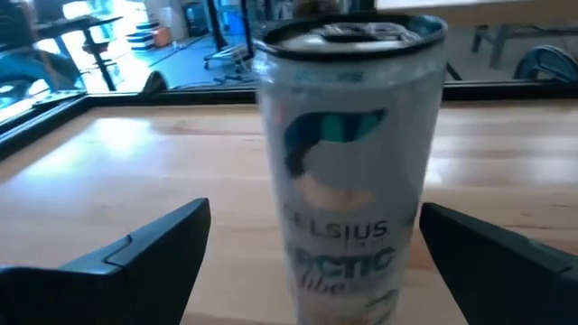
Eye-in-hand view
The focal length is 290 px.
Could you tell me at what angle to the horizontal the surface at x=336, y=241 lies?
86 deg
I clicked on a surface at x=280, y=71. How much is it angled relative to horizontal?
73 deg
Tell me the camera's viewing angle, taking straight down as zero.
55 deg
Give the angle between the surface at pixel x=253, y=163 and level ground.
0 deg
